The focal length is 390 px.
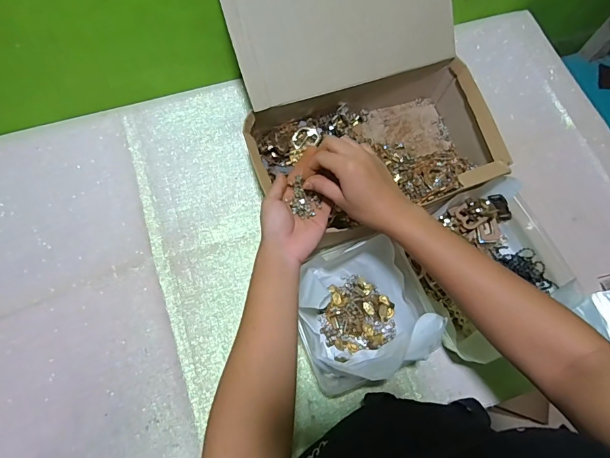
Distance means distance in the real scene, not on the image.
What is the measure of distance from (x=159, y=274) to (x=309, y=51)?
38.1 centimetres

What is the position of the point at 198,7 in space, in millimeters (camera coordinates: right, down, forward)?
(-141, -295, 512)

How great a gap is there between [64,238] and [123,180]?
0.117 meters

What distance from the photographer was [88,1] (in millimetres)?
482

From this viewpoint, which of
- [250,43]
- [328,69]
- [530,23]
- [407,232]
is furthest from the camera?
[530,23]

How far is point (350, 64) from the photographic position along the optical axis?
0.567 meters

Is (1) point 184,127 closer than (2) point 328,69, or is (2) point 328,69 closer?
(2) point 328,69

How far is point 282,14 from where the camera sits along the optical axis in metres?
0.514

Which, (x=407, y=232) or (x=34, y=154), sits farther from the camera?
(x=34, y=154)

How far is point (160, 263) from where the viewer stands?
0.576m

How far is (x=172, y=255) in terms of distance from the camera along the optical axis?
57.9 cm

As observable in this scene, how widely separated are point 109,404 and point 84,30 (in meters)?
0.487

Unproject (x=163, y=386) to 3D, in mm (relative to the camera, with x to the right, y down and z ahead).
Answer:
(-180, 201, 523)

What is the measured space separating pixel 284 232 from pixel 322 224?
52 mm

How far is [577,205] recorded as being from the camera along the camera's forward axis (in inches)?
24.23

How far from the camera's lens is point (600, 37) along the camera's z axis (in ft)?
2.780

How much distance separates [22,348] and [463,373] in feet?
1.924

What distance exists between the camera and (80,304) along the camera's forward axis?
0.558 metres

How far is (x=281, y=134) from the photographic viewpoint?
0.597 metres

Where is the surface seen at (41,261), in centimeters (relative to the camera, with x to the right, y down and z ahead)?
(-37.2, 4.4, 57.1)

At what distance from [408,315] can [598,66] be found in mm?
811

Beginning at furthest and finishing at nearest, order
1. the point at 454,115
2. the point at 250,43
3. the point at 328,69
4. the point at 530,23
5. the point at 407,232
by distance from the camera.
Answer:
the point at 530,23 > the point at 454,115 > the point at 328,69 > the point at 250,43 > the point at 407,232

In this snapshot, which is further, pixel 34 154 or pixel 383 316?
pixel 34 154
